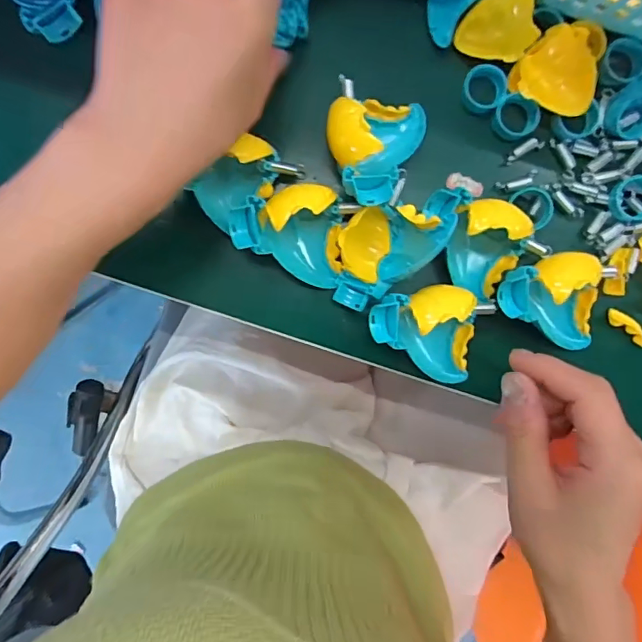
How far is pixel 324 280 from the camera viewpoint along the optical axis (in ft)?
0.956

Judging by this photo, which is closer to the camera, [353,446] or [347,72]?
[347,72]

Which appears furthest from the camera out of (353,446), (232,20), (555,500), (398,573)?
(353,446)

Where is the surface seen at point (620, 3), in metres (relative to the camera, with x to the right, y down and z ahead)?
(0.165, -0.175, 0.263)

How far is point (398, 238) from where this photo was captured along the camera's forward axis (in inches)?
11.43

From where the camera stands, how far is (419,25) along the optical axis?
291 millimetres

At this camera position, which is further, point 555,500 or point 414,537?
point 414,537

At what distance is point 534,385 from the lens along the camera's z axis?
0.235 meters

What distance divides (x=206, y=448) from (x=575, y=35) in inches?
16.28

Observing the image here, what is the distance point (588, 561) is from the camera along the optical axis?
0.721ft

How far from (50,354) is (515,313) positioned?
0.974 metres

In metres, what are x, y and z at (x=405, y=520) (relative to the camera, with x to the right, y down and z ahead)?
(0.072, 0.169, 0.404)

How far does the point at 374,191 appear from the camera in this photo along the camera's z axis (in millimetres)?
268

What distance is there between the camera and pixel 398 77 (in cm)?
30.2

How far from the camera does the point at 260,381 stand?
45.5 cm

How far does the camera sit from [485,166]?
0.302 m

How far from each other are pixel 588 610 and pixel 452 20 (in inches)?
12.71

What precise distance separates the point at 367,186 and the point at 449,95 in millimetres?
92

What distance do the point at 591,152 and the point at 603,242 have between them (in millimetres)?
55

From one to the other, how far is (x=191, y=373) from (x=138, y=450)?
9.9 centimetres

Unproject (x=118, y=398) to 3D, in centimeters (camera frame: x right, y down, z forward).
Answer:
(-24.7, 9.5, 58.3)

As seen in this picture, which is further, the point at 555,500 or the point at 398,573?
the point at 398,573

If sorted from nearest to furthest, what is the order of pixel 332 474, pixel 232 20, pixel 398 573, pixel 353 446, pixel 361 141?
1. pixel 232 20
2. pixel 361 141
3. pixel 398 573
4. pixel 332 474
5. pixel 353 446
